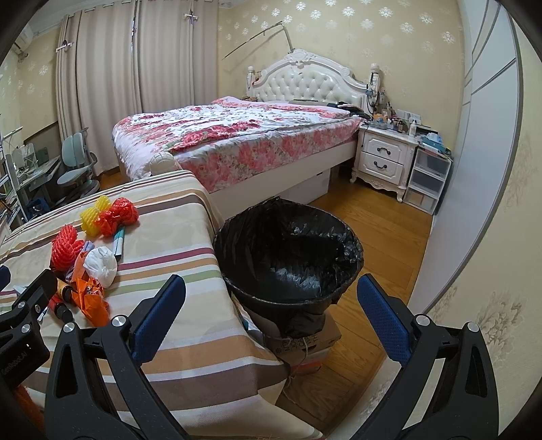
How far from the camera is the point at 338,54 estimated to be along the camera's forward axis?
65.63 inches

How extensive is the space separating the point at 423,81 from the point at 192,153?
81.70 inches

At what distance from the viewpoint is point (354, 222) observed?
1356 mm

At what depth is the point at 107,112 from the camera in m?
1.790

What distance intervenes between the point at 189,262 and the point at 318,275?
29.4 cm

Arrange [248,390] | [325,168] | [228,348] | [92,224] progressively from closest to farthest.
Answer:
[248,390] → [228,348] → [92,224] → [325,168]

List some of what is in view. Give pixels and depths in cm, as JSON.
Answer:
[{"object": "white nightstand", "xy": [386, 162], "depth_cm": 152.1}, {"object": "black-lined trash bin", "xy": [288, 250], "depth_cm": 48.4}, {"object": "cardboard box", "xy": [305, 342], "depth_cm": 45.1}]

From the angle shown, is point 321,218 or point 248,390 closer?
point 248,390

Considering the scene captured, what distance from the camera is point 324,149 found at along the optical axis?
132.4 centimetres

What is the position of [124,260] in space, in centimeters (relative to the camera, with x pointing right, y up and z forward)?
(-20.3, -5.7, 23.2)

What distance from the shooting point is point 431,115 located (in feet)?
4.438

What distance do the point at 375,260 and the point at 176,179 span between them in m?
1.063

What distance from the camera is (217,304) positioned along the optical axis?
0.653 feet

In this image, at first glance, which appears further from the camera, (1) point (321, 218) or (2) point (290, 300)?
(1) point (321, 218)

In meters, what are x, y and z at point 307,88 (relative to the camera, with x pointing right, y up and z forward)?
(0.413, 1.501, 2.043)

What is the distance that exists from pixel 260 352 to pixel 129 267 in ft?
0.633

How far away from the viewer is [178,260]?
242mm

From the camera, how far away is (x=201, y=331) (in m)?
0.169
